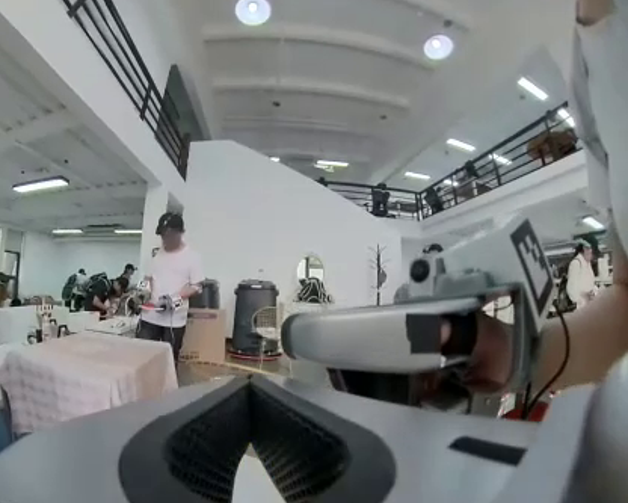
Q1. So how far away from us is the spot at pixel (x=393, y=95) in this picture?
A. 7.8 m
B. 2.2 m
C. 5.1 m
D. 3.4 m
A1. C

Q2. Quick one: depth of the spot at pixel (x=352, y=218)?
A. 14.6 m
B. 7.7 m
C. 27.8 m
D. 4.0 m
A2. D

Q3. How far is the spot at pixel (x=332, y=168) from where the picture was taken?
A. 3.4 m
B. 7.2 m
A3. B

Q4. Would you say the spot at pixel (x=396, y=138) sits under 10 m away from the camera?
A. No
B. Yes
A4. B

